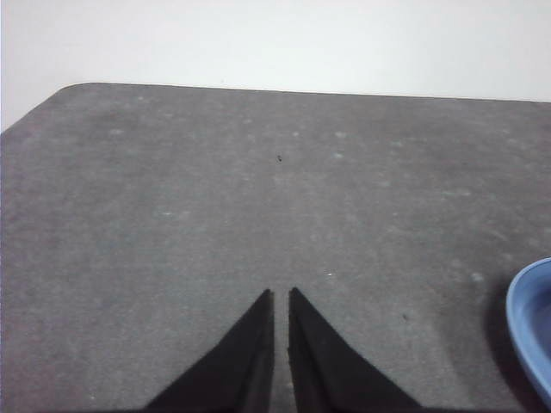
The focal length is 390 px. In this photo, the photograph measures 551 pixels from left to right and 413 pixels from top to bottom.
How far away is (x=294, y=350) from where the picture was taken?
10.8 cm

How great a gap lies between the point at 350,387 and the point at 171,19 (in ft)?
2.25

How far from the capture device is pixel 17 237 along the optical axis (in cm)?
32.3

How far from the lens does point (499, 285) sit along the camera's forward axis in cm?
31.3

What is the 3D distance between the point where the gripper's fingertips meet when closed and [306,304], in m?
0.01

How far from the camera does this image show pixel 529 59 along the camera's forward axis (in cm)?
72.5

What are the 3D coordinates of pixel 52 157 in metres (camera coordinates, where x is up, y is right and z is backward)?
(0.055, -0.258, -0.442)

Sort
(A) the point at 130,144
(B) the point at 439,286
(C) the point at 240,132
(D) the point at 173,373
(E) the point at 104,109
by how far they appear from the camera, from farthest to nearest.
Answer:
(E) the point at 104,109, (C) the point at 240,132, (A) the point at 130,144, (B) the point at 439,286, (D) the point at 173,373

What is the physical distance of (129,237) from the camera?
1.094 ft

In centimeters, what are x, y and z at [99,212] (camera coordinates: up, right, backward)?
(-0.5, -16.7, -36.0)

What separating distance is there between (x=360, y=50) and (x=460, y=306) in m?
0.53

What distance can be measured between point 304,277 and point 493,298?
5.69 inches

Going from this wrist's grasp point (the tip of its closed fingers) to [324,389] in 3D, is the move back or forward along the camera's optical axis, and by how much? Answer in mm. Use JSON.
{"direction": "back", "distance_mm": 51}

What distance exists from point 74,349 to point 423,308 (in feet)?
0.77

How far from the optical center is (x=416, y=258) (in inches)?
13.13

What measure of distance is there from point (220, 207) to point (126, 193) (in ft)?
0.32

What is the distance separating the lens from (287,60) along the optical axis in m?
0.69

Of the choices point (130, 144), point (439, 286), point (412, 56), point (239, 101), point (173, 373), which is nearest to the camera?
point (173, 373)

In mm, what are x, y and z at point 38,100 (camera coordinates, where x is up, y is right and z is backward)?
(187, -426, -687)

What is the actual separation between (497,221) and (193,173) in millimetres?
320

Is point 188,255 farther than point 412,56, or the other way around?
point 412,56

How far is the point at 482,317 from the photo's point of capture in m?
0.28

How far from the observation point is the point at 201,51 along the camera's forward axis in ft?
2.19

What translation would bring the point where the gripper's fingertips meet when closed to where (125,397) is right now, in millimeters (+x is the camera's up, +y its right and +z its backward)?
(-75, -87, -93)

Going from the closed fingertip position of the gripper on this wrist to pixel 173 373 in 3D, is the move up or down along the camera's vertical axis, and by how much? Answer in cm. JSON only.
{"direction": "down", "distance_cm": 6.8}

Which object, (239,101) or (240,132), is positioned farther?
(239,101)

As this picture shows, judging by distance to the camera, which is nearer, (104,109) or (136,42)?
(104,109)
